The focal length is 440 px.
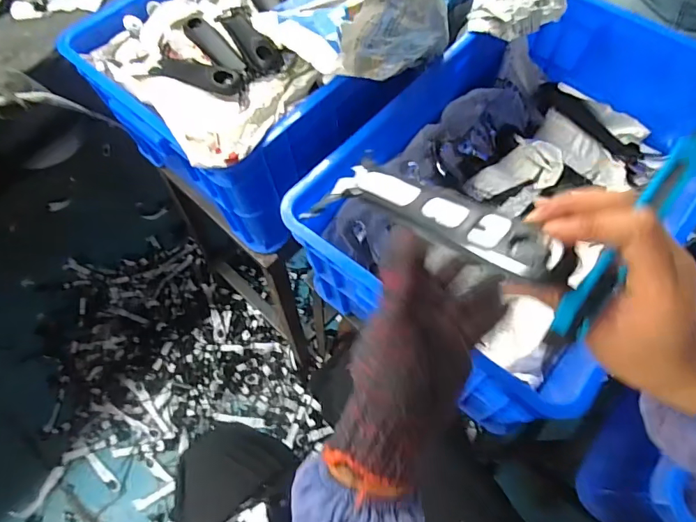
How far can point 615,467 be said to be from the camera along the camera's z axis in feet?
1.694

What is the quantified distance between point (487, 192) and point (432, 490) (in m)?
0.395

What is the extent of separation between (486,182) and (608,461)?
0.385m

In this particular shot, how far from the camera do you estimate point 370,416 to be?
0.877 feet

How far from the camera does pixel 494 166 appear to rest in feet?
2.117

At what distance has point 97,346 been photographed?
44.98 inches

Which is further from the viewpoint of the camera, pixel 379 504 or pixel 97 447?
pixel 97 447

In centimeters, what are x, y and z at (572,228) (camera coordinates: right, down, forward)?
(11.8, -1.7, 22.8)

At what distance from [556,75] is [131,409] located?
3.717ft

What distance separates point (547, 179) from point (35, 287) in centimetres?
134.6

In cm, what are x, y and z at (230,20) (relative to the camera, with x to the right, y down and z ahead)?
(-17.0, -35.0, 64.2)

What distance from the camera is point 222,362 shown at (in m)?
1.088

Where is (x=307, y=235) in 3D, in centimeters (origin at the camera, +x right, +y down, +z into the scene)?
(-4.1, -2.6, 45.9)

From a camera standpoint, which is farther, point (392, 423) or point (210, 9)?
point (210, 9)

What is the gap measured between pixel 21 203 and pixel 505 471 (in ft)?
4.730

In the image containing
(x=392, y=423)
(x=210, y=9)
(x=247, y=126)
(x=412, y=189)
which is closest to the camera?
(x=392, y=423)

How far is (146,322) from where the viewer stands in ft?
3.759

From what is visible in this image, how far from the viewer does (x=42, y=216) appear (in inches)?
51.58

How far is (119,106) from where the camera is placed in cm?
55.2

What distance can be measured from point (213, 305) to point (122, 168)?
66.7 cm

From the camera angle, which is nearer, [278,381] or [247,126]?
[247,126]

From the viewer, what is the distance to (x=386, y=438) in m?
0.266

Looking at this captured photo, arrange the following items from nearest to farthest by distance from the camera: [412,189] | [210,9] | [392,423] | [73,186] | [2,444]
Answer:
[392,423] → [412,189] → [210,9] → [2,444] → [73,186]
